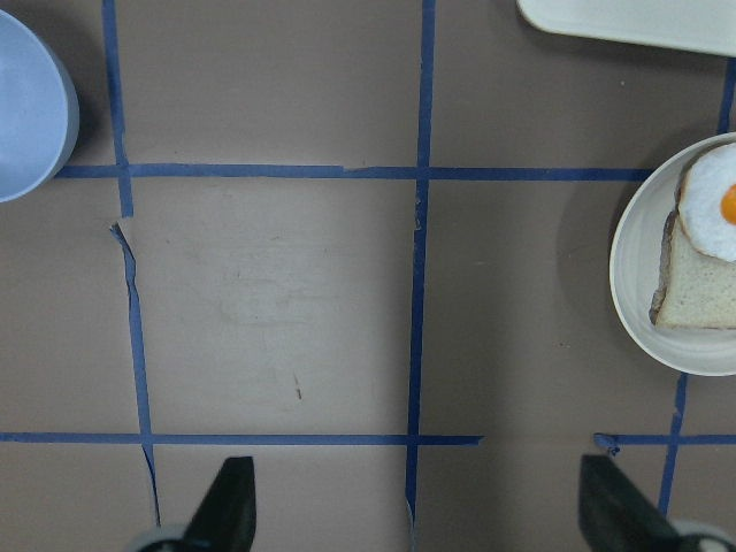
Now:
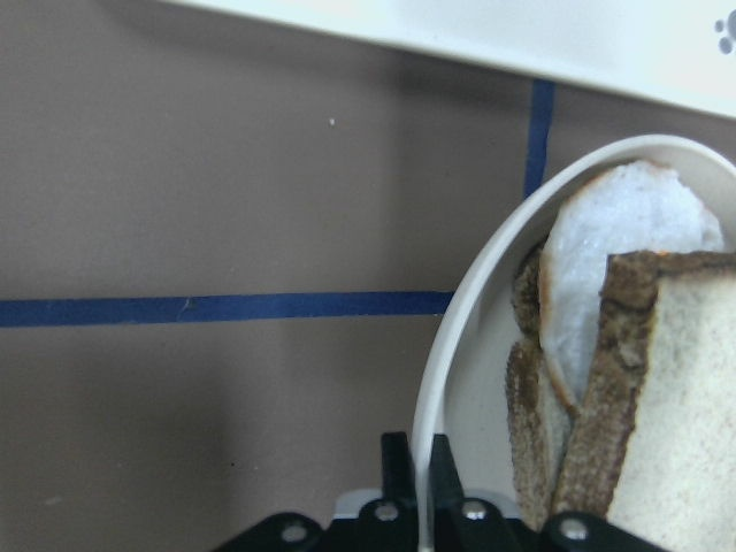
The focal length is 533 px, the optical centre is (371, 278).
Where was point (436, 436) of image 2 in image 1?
on the gripper
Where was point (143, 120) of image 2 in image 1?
[536, 86]
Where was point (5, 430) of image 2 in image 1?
[463, 228]
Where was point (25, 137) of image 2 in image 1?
[488, 95]
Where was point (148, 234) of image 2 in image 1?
[533, 138]
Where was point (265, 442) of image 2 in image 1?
[574, 244]
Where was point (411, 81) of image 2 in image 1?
[662, 60]
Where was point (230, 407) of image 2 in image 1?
[559, 225]
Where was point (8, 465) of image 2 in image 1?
[462, 245]
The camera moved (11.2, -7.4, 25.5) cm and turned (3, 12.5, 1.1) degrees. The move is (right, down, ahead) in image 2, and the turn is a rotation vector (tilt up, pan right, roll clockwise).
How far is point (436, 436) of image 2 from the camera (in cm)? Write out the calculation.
In image 1: it moves with the camera, so can't triangulate
Depth by eye: about 15.4 cm
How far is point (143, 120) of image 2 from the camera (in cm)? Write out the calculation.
In image 1: (536, 86)
Lens distortion: small
With the camera's turn undone = (536, 86) rotated by (-3, -12.5, -1.1) degrees = (410, 122)
Parallax in x = 410 - 143 = 267 px
Pixels from centre = 410 - 371 = 39 px
Depth = (focal length * move right - pixels from centre * move ahead) / parallax = (533 * 11.2 - 39 * 25.5) / 267 = (5969.6 - 994.5) / 267 = 4975.1 / 267 = 18.6 cm
